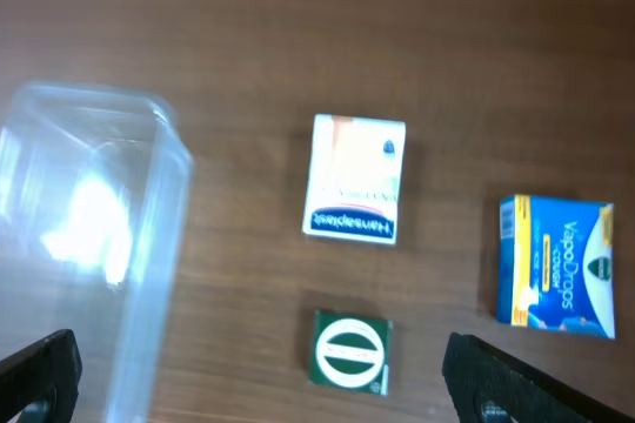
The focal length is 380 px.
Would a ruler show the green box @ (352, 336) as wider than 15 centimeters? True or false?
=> False
